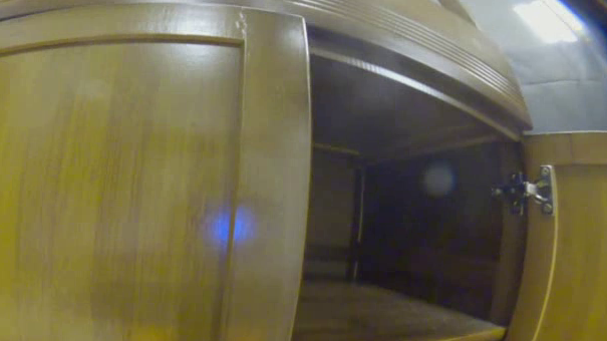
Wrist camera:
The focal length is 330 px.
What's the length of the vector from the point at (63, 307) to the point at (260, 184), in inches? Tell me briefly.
The distance from the point at (63, 307) to the point at (260, 184) is 5 inches.
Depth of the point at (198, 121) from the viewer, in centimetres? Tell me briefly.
The point at (198, 121) appears at a camera distance of 15 centimetres.
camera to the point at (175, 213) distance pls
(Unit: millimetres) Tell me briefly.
From where the picture was taken, the point at (175, 213) is about 136 millimetres away.
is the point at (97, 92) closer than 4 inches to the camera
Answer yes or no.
No.
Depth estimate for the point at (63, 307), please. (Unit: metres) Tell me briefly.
The point at (63, 307) appears at a camera distance of 0.10 metres.
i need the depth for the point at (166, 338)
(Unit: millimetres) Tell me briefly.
Along the camera's viewing axis, the point at (166, 338) is 120 millimetres out.
